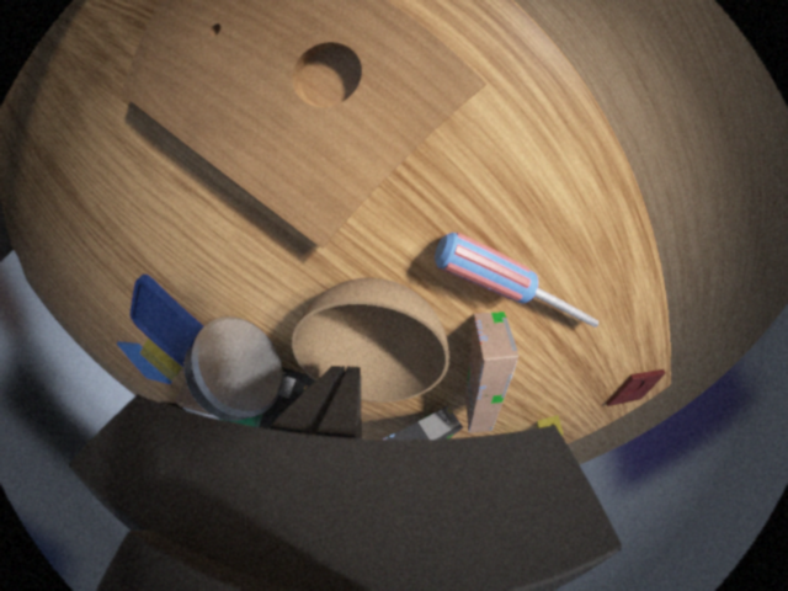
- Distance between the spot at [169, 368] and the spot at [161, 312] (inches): 4
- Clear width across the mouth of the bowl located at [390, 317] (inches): 4
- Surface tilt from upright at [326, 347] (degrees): 26
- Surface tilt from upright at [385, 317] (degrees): 90
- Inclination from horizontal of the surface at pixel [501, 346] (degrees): 90
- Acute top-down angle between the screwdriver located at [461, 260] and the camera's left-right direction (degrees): 22
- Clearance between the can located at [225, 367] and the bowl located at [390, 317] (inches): 2
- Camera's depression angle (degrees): 52
